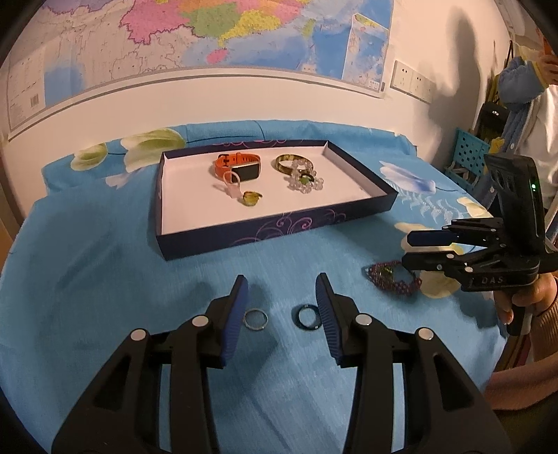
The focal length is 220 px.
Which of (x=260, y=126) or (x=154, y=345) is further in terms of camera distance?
(x=260, y=126)

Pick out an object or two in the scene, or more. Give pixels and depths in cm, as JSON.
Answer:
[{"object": "blue floral cloth", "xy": [104, 262], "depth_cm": 15.3}]

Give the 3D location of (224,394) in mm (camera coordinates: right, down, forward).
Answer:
(-36, 107, 101)

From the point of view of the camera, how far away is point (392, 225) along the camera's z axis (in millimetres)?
261

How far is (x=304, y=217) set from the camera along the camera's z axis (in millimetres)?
213

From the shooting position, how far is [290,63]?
1.099 ft

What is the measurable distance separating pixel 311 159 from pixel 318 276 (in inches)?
11.58

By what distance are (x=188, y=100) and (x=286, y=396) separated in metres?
0.43

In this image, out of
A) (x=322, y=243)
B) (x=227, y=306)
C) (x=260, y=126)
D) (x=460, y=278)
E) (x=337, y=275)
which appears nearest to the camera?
(x=227, y=306)

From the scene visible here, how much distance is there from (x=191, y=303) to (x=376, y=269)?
17.2 centimetres

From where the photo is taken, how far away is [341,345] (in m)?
0.07

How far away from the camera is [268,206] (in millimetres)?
251

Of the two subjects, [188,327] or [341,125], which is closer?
[188,327]

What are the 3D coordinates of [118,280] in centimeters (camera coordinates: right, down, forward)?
(-14.4, 4.9, 14.4)

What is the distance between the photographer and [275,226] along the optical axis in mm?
204

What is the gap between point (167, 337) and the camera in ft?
0.23

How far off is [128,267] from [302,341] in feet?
0.53

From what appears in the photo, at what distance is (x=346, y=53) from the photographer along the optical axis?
0.35 meters
